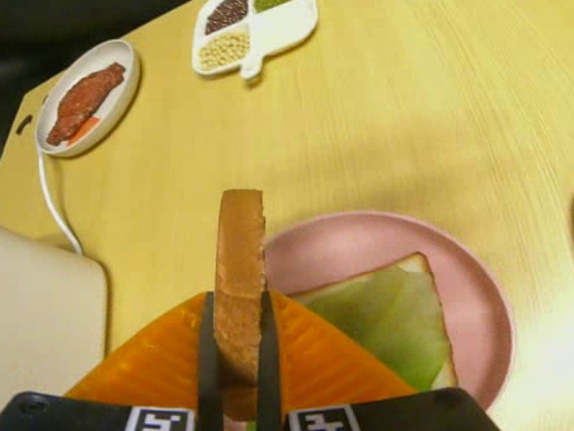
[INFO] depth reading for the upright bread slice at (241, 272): 13.1cm
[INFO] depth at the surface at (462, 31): 30.9cm
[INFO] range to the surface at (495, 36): 29.2cm
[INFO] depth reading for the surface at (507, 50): 28.4cm
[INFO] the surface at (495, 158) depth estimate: 26.1cm
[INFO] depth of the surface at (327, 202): 30.9cm
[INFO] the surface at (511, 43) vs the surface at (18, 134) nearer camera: The surface at (511, 43)
